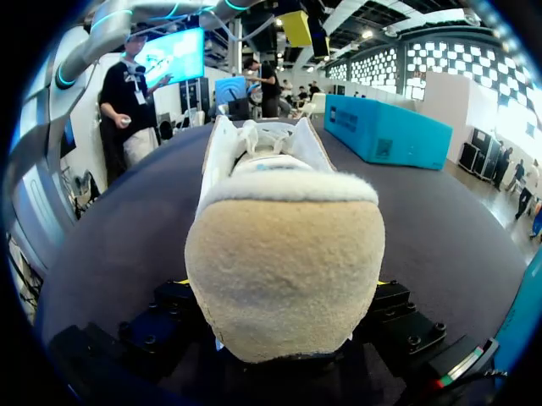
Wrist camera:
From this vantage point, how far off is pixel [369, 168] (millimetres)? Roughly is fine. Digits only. 332
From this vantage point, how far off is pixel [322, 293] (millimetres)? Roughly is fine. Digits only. 48
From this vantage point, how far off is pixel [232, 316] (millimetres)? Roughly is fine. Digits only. 51
